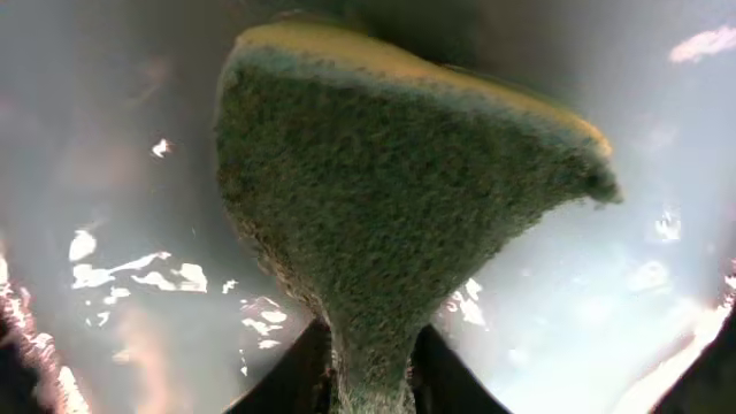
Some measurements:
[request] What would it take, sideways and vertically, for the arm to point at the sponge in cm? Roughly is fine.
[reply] right 1 centimeter / up 5 centimeters
